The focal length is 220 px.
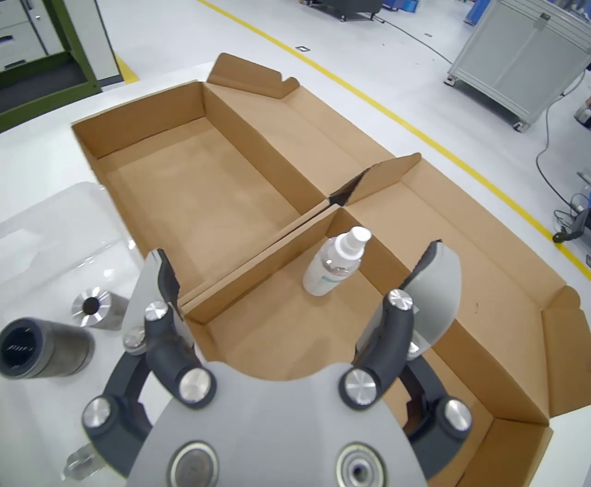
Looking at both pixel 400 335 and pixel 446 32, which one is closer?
pixel 400 335

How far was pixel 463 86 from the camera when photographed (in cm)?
225.0

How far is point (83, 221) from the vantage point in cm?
24.3

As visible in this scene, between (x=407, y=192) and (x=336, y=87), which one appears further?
(x=336, y=87)

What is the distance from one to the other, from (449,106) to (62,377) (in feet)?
9.390

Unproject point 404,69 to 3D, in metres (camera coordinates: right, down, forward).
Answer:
(1.293, -1.770, 2.202)

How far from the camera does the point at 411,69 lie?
88.28 inches

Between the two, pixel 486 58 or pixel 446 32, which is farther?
pixel 446 32

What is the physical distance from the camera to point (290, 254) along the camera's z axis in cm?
28.3

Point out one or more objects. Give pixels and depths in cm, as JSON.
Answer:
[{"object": "silver sleeve", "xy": [94, 307], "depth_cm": 21.5}, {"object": "dark cylinder", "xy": [44, 352], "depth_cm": 17.5}, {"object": "spray bottle", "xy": [334, 264], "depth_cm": 20.1}]

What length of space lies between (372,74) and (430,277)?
259.7cm

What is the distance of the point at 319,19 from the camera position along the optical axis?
2631 millimetres

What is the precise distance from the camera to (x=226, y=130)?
389 millimetres

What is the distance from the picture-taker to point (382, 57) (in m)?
2.279

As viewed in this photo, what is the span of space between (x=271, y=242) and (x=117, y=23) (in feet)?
10.246

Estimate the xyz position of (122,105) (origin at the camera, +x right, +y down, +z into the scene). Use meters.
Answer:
(-0.245, -0.200, 0.326)

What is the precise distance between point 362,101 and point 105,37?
5.928 ft

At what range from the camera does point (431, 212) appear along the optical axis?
368mm
